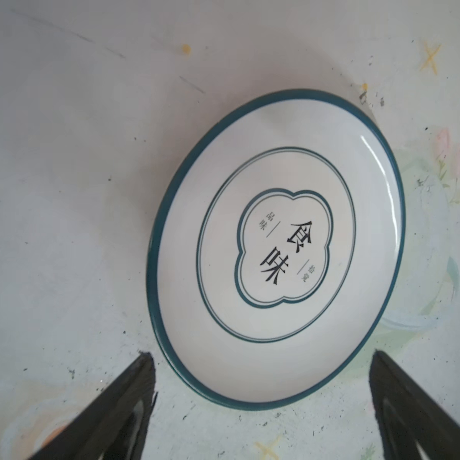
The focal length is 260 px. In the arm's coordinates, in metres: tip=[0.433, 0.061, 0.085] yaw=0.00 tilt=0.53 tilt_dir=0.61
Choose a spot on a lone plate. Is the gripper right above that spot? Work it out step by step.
Lone plate: pixel (275, 246)
Where the gripper would land: (216, 302)
Offset right in the image ≈ 0.039 m
Offset up in the image ≈ 0.025 m
Image right, in the arm's axes = (cos(yaw), sin(yaw)) = (cos(0.00), sin(0.00)) = (1.000, 0.000)
Image up, in the arm's axes = (-sin(yaw), cos(yaw)) = (0.000, 1.000)
Move = offset right × image right + offset up × image up = 0.039 × (1.000, 0.000) + 0.025 × (0.000, 1.000) = (0.039, 0.025) m
Target = tip + move = (0.433, 0.061) + (0.039, 0.025) = (0.472, 0.086) m
Distance to move = √(0.039² + 0.025²) = 0.046 m
Lined up (within 0.02 m)? 0.046 ≥ 0.02, so no
